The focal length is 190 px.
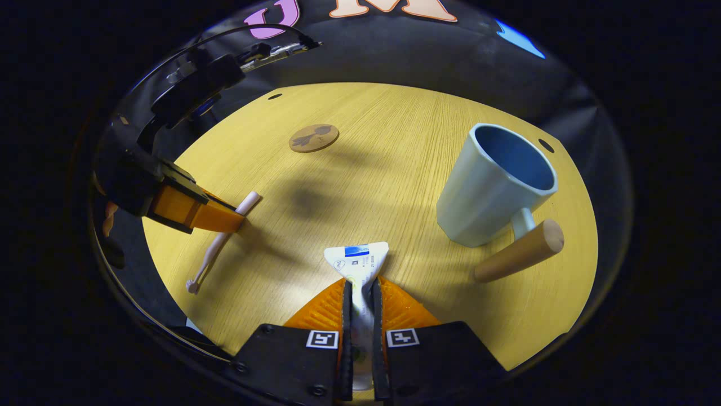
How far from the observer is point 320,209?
19.5cm

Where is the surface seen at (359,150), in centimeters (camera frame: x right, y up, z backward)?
(-0.3, 9.2, -24.5)

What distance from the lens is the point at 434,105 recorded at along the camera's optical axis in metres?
0.327

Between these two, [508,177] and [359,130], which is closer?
[508,177]

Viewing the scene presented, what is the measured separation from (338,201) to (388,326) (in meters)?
0.154

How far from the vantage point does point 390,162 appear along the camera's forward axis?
0.748 ft

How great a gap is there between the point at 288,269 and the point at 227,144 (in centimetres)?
37.9

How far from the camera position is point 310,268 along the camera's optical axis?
0.160 meters

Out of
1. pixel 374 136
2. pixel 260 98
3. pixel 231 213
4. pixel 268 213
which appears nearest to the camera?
pixel 231 213

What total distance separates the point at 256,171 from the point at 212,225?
0.133 m

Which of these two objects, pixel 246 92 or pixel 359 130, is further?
pixel 246 92

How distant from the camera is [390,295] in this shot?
0.357ft

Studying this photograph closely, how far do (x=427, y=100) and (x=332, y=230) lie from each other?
40.5 centimetres

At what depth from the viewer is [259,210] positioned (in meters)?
0.202

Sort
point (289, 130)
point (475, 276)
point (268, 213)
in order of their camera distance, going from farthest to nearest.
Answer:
1. point (289, 130)
2. point (268, 213)
3. point (475, 276)

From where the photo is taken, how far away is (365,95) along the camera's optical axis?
1.227ft

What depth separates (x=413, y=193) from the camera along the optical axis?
7.78 inches

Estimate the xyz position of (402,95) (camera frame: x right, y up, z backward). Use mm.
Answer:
(104, 324, -366)

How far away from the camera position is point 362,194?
20.2 centimetres

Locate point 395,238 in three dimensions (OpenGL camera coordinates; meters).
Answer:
(0.033, -0.033, -0.170)

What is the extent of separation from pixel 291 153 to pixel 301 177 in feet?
0.227

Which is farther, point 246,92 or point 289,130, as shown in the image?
point 246,92

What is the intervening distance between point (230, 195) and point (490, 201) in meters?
0.309
